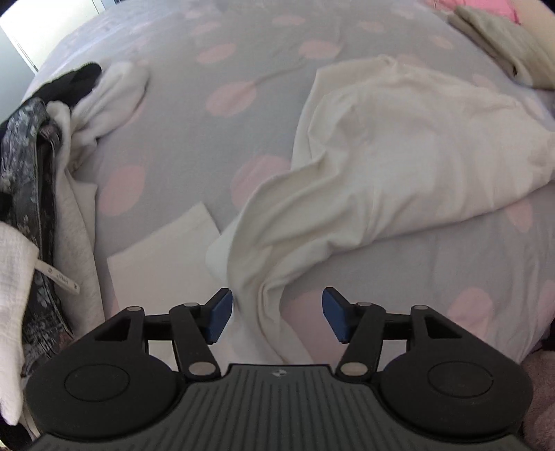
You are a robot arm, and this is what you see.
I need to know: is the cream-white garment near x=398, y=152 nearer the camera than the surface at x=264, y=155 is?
yes

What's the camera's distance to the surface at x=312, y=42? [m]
0.370 m

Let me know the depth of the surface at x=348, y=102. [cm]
24.6 cm

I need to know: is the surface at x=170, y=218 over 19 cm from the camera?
yes

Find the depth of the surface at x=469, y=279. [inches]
8.6 in

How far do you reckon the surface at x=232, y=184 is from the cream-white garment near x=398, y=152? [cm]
18.0 cm

